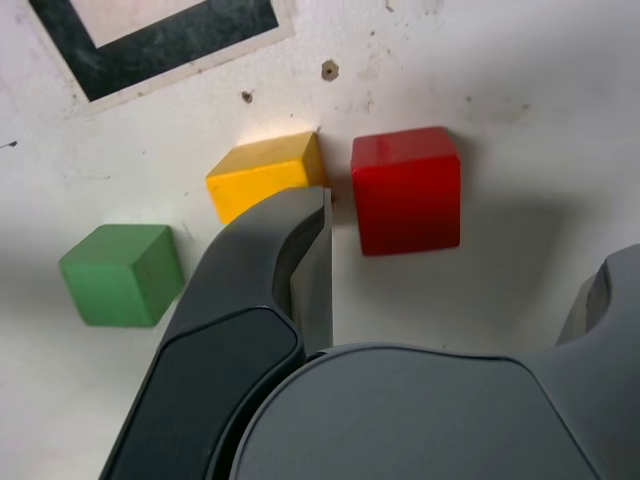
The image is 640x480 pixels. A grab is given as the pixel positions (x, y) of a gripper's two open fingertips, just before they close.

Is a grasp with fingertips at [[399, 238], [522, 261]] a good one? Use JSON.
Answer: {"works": false, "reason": "finger_hits_object"}

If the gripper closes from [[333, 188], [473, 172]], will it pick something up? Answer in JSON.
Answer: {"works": true}

